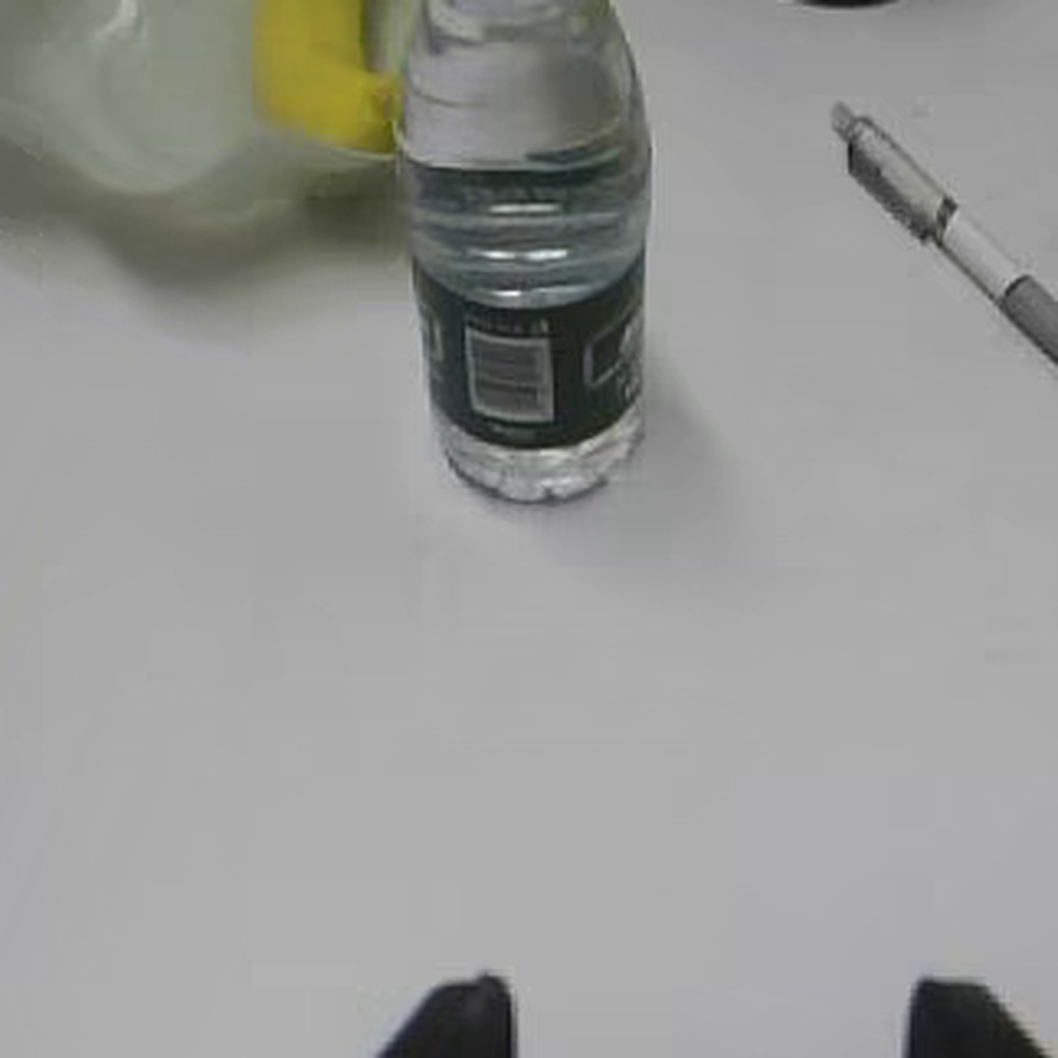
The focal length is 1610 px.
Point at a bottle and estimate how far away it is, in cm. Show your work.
Position in the image: (522, 135)
Edges: (411, 219), (646, 219)
Size in pixels = 646 - 411 = 235 px
Real size ≈ 5.4 cm
Depth = focal length × real size / size in pixels = 1610 × 5.4 / 235 = 37.0 cm
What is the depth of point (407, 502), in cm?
44.0
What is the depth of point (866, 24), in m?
0.554
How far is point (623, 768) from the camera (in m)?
0.399
